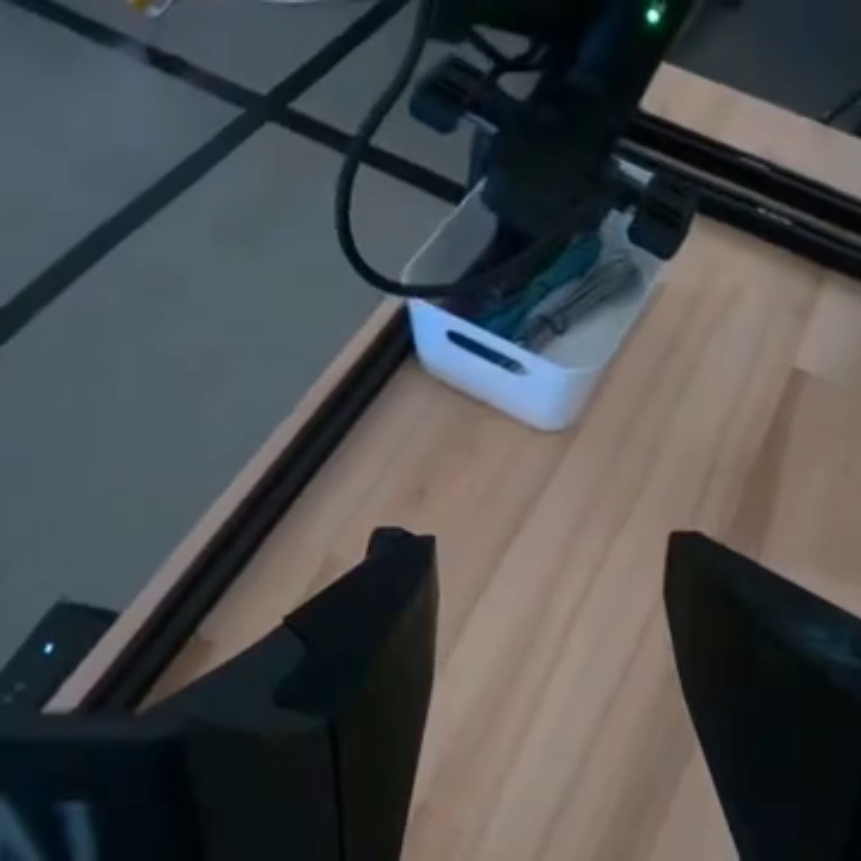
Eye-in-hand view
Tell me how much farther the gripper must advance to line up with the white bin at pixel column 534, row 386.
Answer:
The white bin at pixel column 534, row 386: 37.3 centimeters.
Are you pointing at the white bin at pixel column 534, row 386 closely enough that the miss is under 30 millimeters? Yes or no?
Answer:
no
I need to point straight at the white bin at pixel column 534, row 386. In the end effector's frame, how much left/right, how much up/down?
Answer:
It's 1.3 centimeters to the right and 8.0 centimeters down.
